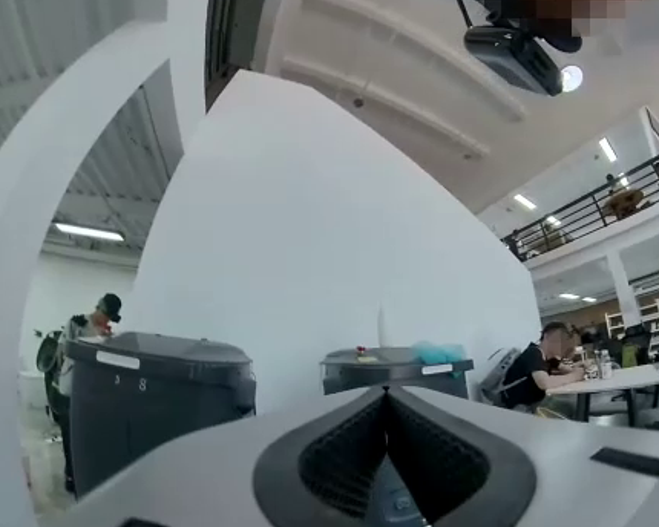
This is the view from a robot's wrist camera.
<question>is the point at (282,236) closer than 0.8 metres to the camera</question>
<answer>no</answer>
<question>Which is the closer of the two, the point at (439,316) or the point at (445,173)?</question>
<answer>the point at (439,316)</answer>
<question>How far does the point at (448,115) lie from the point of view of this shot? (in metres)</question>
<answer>4.39 metres</answer>
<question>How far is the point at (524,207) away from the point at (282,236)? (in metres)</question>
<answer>6.60 metres</answer>
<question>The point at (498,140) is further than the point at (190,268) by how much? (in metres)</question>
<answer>3.14 metres</answer>
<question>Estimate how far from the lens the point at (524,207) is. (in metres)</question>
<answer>4.82 metres</answer>
